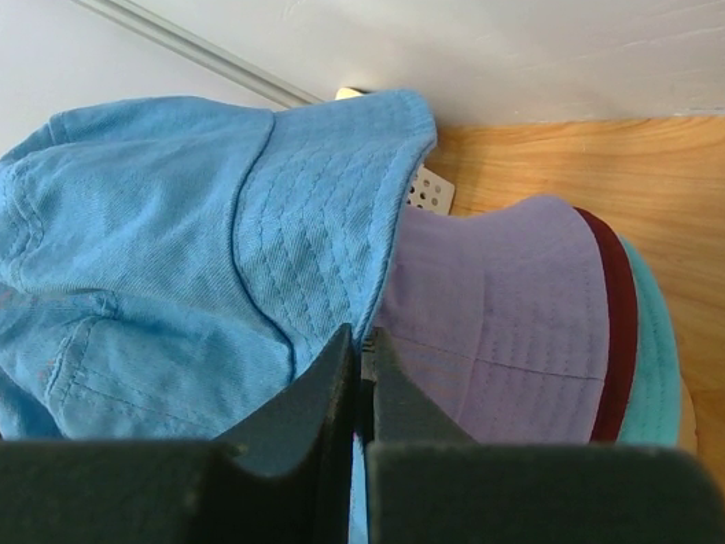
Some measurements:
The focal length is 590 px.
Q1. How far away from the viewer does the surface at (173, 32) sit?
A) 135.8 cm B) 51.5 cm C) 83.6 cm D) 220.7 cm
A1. C

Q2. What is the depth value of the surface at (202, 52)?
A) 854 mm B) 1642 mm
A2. A

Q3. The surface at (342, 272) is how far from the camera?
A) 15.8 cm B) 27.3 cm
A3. A

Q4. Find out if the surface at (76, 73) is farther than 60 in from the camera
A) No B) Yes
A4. A

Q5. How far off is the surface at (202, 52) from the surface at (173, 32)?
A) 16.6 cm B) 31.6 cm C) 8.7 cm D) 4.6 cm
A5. D

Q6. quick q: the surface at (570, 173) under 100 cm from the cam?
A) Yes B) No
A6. A

